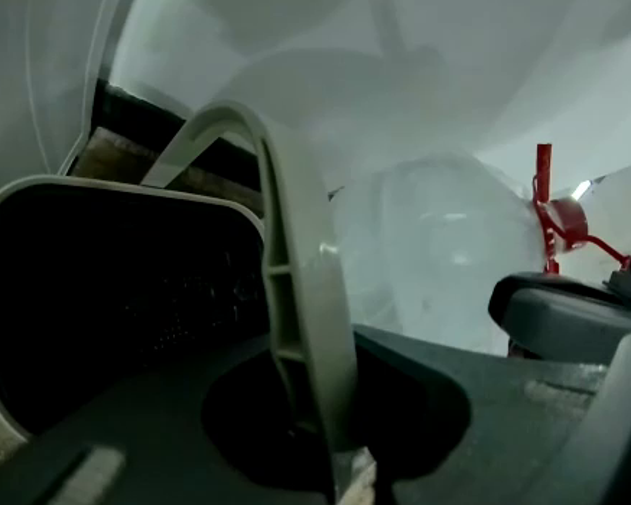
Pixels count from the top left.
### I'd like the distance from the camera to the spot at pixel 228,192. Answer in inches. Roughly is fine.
15 inches

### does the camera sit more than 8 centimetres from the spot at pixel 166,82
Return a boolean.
true

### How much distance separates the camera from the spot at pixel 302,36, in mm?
150 millimetres

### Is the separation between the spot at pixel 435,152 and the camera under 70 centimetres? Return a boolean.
true

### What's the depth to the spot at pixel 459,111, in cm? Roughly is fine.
24 centimetres

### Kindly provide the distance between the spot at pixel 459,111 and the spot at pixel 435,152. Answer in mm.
98 millimetres

